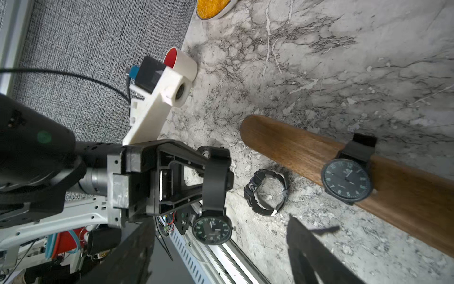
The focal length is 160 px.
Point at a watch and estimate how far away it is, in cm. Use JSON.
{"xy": [211, 229], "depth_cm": 16.7}
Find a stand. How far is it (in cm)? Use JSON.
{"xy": [294, 152], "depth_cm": 19.6}
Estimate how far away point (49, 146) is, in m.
0.131
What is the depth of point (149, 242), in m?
0.090
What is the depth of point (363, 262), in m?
0.200
